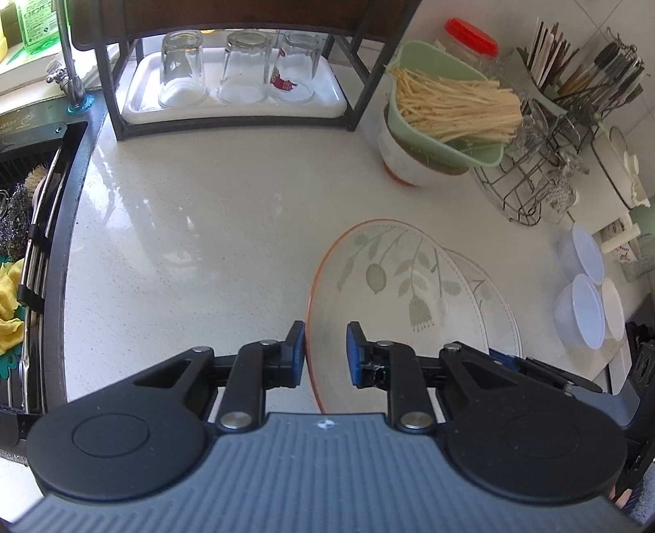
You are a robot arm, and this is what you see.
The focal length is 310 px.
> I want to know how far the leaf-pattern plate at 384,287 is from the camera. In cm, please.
22.9 centimetres from the camera.
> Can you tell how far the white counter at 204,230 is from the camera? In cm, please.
It's about 26.2 centimetres away.
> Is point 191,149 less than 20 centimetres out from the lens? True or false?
false
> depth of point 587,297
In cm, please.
Roughly 36.2 centimetres from the viewpoint.
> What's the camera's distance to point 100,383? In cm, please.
Roughly 18.1 centimetres from the viewpoint.
